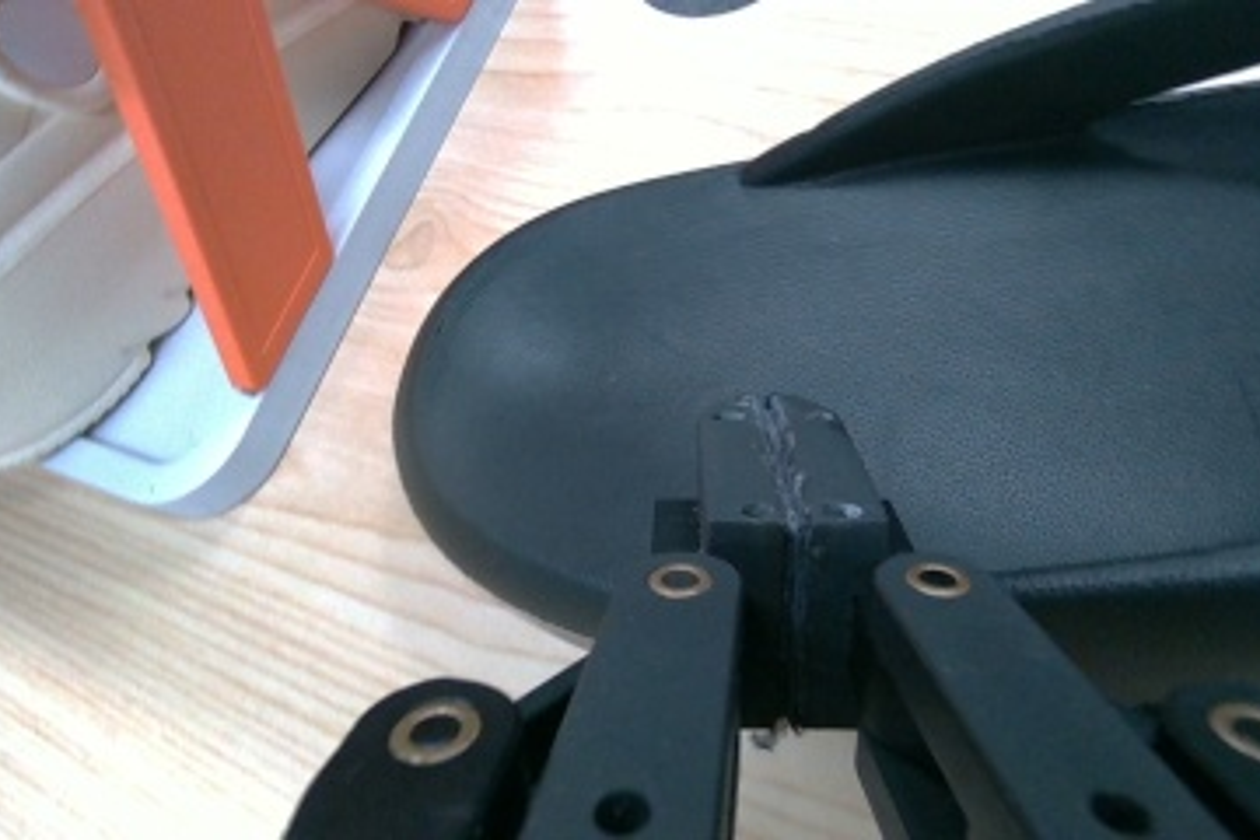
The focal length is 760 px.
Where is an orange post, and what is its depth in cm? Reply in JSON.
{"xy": [187, 50], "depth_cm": 13.7}
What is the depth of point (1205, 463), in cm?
10.7
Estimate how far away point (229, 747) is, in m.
0.155
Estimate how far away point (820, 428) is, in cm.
9.7
